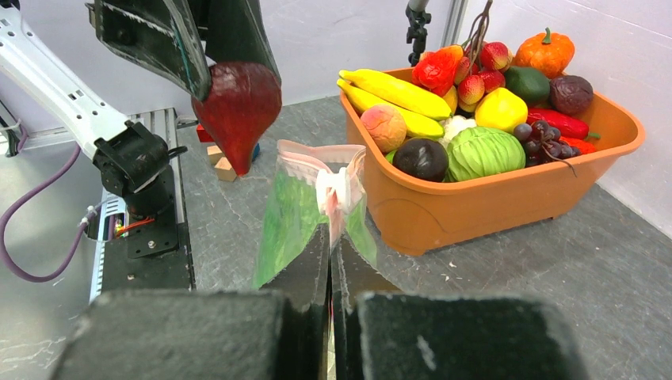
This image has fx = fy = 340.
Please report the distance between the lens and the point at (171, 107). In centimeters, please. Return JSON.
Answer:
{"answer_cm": 77.9}
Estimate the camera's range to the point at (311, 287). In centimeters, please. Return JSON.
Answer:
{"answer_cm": 8.0}
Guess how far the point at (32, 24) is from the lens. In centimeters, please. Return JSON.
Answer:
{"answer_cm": 59.6}
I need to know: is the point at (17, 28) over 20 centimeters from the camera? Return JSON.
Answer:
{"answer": true}
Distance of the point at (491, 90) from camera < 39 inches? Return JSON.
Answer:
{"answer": true}
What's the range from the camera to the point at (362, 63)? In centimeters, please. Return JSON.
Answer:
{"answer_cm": 88.0}
